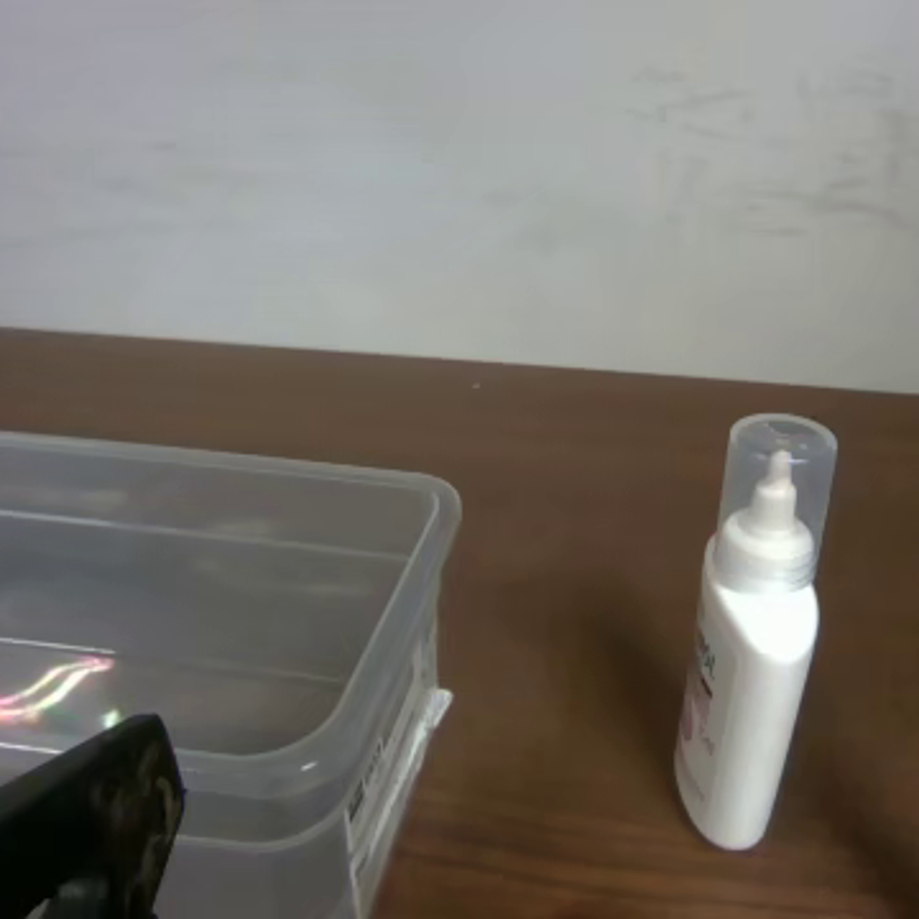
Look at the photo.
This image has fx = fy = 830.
[request] To slide the container at (100,583) toward the centre of the photo, which side of it should you push on, left or right?
[reply] left
[request] Is the claim 'the container at (100,583) is not on the left side of the photo' correct?
[reply] no
[request] Seen from the camera, to align the gripper with the white squeeze bottle at (756,608), should I move the white squeeze bottle at (756,608) right or left?
[reply] left
